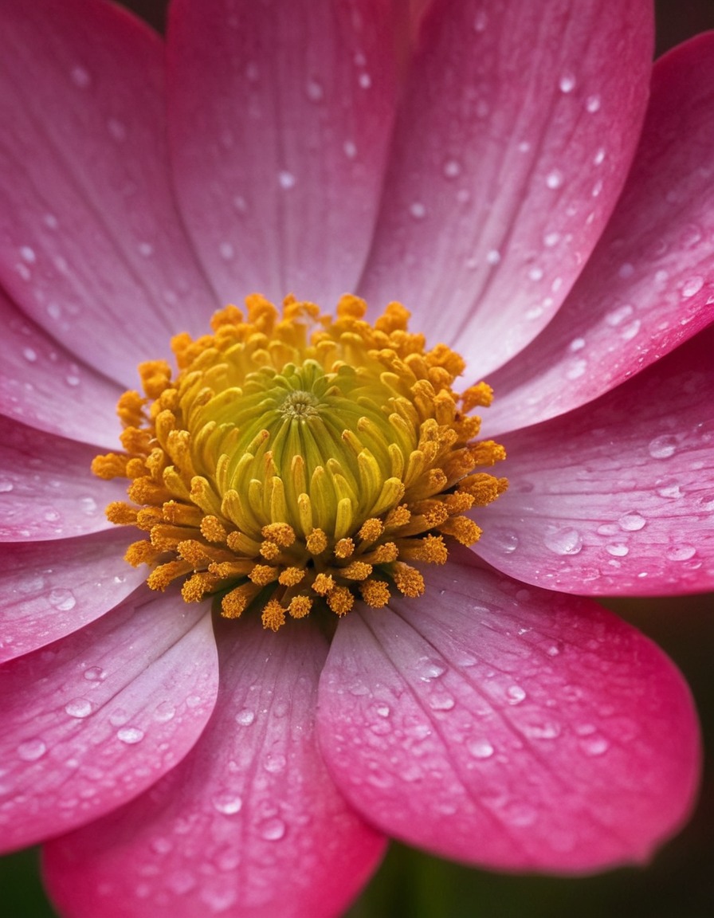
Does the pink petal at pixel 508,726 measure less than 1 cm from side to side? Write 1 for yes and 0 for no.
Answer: 0
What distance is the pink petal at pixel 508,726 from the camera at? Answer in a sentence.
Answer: The pink petal at pixel 508,726 has a depth from the camera of 87 mm.
